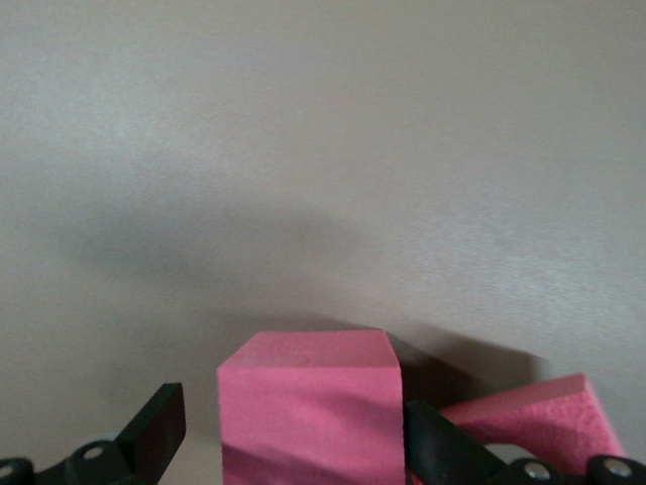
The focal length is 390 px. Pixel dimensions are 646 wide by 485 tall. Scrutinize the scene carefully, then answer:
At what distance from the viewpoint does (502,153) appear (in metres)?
0.178

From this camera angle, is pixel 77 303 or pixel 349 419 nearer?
pixel 349 419

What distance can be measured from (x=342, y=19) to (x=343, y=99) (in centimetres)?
3.8

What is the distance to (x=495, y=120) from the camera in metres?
0.179

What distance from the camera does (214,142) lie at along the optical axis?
0.186m

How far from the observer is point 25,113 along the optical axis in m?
0.193

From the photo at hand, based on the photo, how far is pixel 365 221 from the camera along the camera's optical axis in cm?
18.1

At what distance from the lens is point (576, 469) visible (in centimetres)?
9.2

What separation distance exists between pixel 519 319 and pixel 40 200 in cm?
23.6

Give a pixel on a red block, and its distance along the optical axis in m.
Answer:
[309, 405], 0.121 m

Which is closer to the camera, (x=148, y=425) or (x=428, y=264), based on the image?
(x=148, y=425)

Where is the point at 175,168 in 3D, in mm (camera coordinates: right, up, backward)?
(-72, 36, -187)

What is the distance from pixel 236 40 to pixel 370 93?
7.0cm

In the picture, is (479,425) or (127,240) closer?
(479,425)

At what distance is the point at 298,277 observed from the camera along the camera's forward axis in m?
0.183

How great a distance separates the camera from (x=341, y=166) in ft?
0.598

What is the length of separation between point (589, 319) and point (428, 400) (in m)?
0.098

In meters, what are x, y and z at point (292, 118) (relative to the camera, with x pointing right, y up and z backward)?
(-0.016, 0.059, -0.184)
